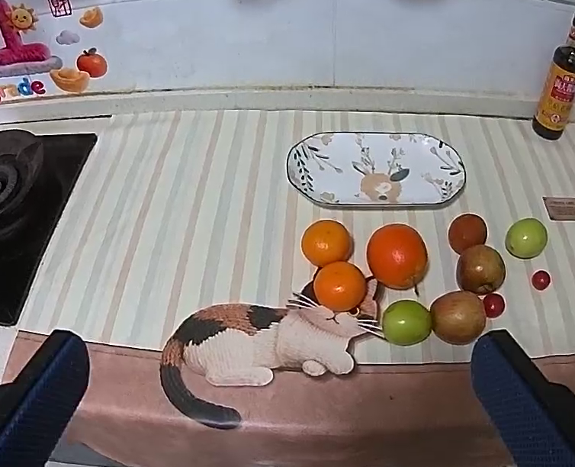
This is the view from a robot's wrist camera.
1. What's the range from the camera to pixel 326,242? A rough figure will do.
59 cm
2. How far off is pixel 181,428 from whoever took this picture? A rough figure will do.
50 cm
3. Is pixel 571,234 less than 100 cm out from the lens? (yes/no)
yes
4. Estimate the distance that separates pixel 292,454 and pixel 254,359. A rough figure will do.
13 cm
